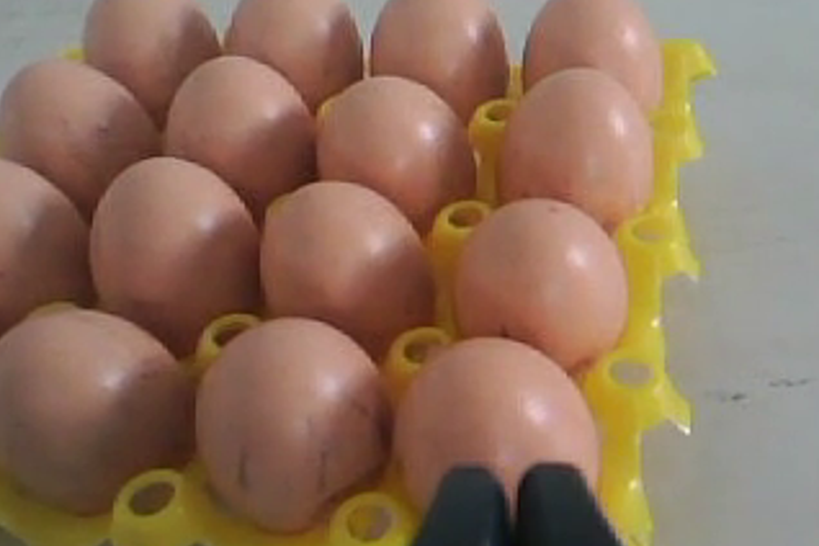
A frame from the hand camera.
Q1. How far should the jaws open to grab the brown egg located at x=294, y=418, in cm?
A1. About 4.3 centimeters

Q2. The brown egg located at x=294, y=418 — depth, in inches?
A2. About 10.6 inches

